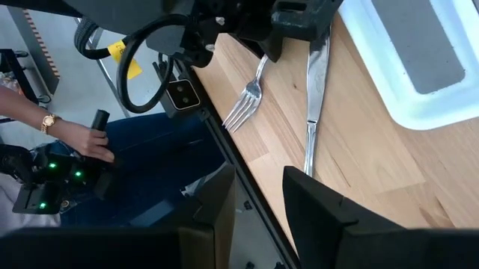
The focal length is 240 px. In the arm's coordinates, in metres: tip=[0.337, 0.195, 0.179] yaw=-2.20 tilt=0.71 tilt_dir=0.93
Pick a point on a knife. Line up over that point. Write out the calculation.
Knife: at (314, 104)
Where the gripper would land: (367, 106)
Offset right in the image ≈ -0.050 m
Offset up in the image ≈ -0.006 m
Image right, in the arm's axes = (cos(yaw), sin(yaw)) = (cos(-2.20), sin(-2.20)) = (-0.589, -0.808)
Image up, in the arm's axes = (-sin(yaw), cos(yaw)) = (0.808, -0.589)
Move = offset right × image right + offset up × image up = -0.050 × (-0.589, -0.808) + (-0.006) × (0.808, -0.589) = (0.025, 0.044) m
Goal = tip + move = (0.337, 0.195) + (0.025, 0.044) = (0.362, 0.239) m
Length of the move = √(0.025² + 0.044²) = 0.051 m
Lined up before moving (within 0.02 m)? 0.051 ≥ 0.02, so no
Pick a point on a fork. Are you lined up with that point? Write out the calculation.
Fork: at (243, 104)
Where the gripper would land: (367, 106)
Offset right in the image ≈ -0.145 m
Offset up in the image ≈ -0.019 m
Image right, in the arm's axes = (cos(yaw), sin(yaw)) = (cos(-2.20), sin(-2.20)) = (-0.589, -0.808)
Image up, in the arm's axes = (-sin(yaw), cos(yaw)) = (0.808, -0.589)
Move = offset right × image right + offset up × image up = -0.145 × (-0.589, -0.808) + (-0.019) × (0.808, -0.589) = (0.070, 0.128) m
Goal = tip + move = (0.337, 0.195) + (0.070, 0.128) = (0.407, 0.323) m
Length of the move = √(0.070² + 0.128²) = 0.146 m
Lined up (within 0.02 m)? 0.146 ≥ 0.02, so no
